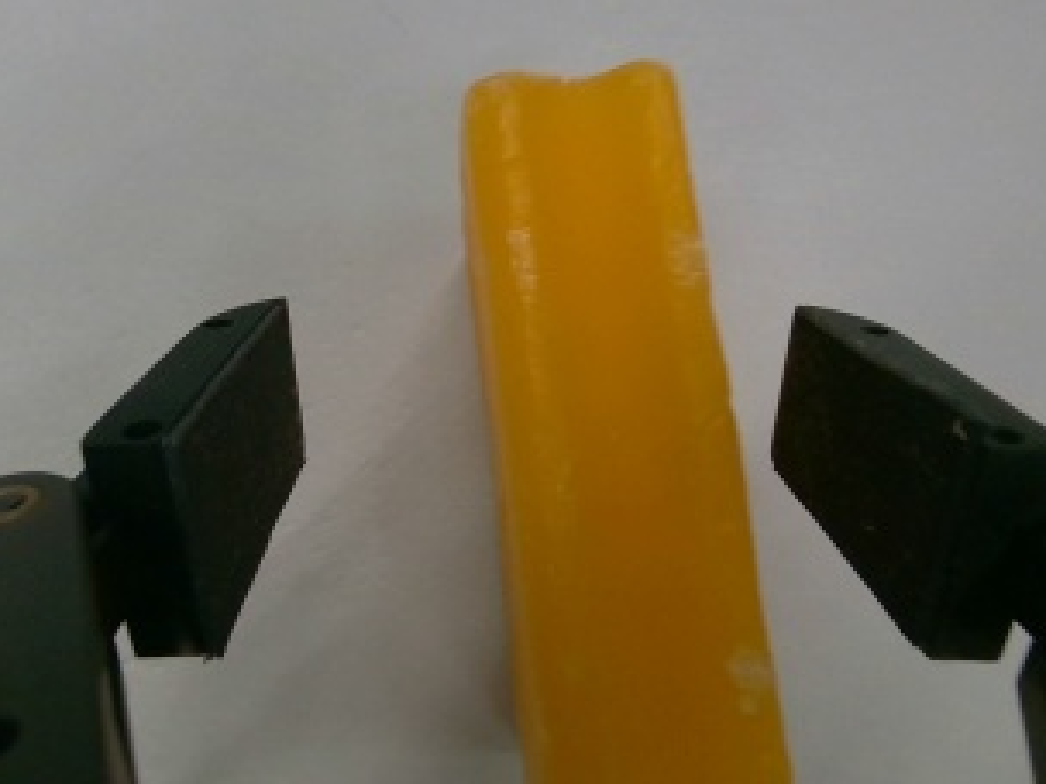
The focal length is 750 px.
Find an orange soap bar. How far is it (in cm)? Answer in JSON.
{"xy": [641, 661], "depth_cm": 9.0}
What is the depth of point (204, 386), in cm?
8.2
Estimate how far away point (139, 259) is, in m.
0.16
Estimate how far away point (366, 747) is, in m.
0.15
